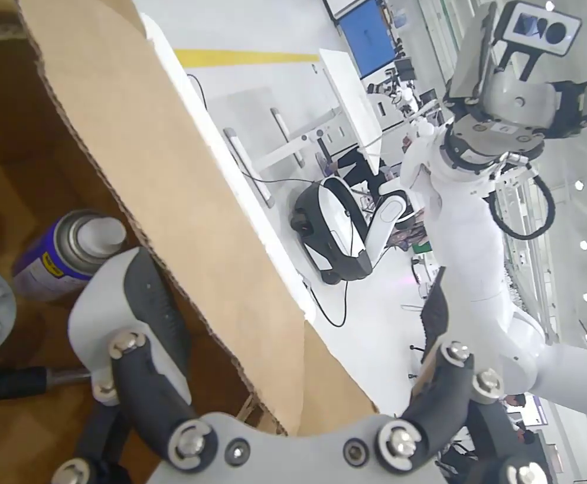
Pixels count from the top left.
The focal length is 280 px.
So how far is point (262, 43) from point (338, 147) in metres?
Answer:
Approx. 1.15 meters.
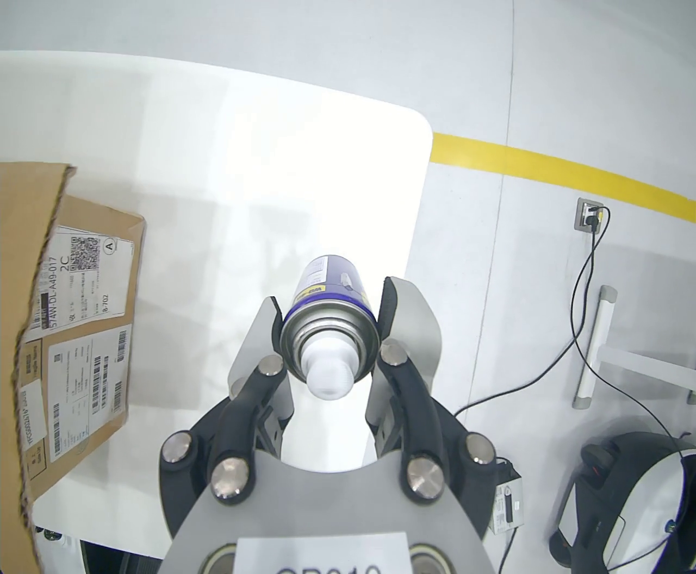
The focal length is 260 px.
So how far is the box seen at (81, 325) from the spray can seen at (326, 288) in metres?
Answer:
Approx. 0.24 meters.
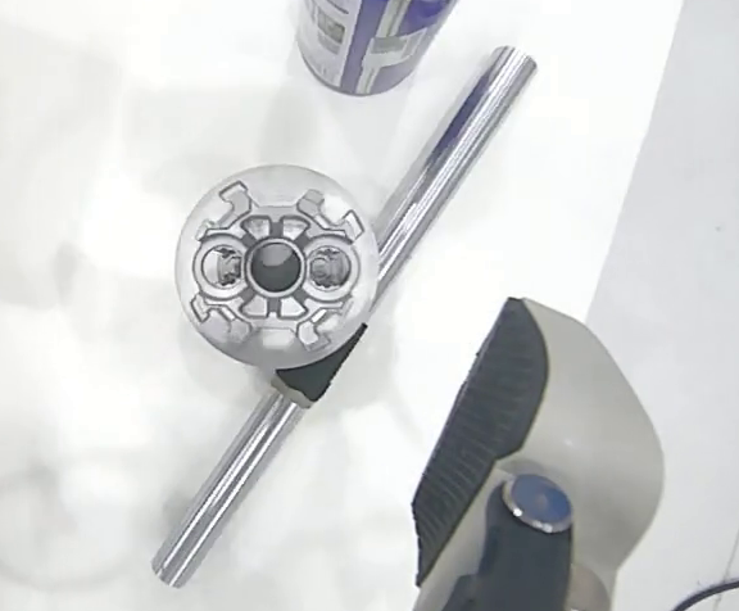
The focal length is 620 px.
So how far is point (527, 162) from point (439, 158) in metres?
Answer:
Approx. 0.03 meters.
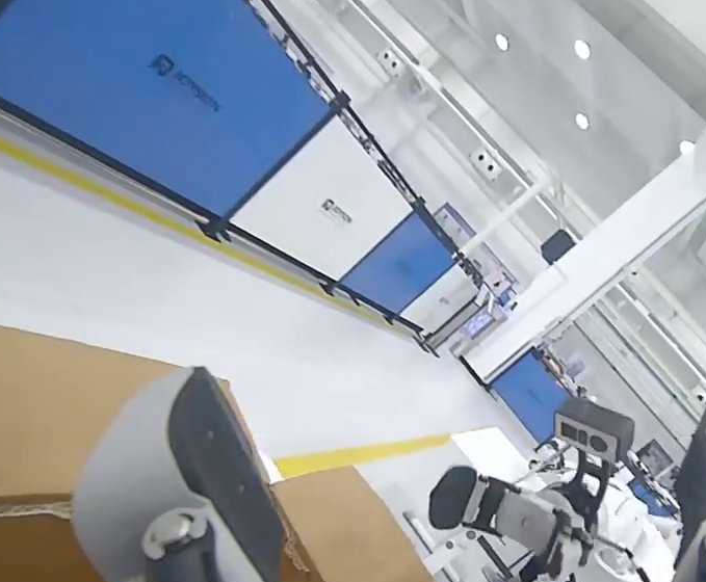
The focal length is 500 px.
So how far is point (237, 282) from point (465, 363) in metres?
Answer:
Approx. 4.97 meters.
